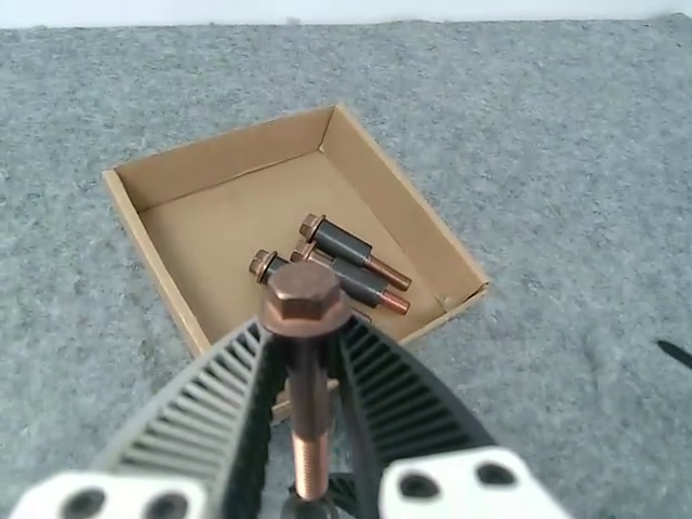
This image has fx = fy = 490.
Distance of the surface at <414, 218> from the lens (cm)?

Close to 30.7 centimetres.

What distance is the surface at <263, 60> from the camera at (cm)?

Approximately 40.7 centimetres.

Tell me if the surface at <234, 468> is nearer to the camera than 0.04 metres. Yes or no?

no

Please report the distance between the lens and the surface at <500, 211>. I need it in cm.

35.6 centimetres from the camera.

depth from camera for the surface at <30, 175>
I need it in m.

0.295 metres.

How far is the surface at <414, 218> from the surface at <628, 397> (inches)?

About 6.4 inches apart.

